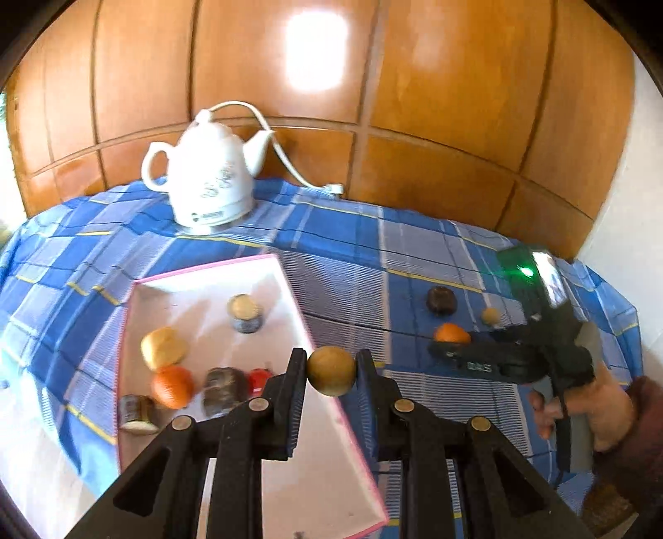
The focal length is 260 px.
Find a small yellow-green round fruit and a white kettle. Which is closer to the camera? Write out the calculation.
Small yellow-green round fruit: pixel (330, 365), depth: about 10.6 cm
White kettle: pixel (212, 169), depth: about 31.6 cm
Compare the depths: 10.6 < 31.6
Answer: small yellow-green round fruit
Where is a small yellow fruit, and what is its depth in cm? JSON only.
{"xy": [162, 347], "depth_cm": 19.5}
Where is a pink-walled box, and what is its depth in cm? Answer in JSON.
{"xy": [323, 493], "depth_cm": 14.8}
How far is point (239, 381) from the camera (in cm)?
17.6
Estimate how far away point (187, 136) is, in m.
0.300
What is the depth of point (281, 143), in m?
0.461
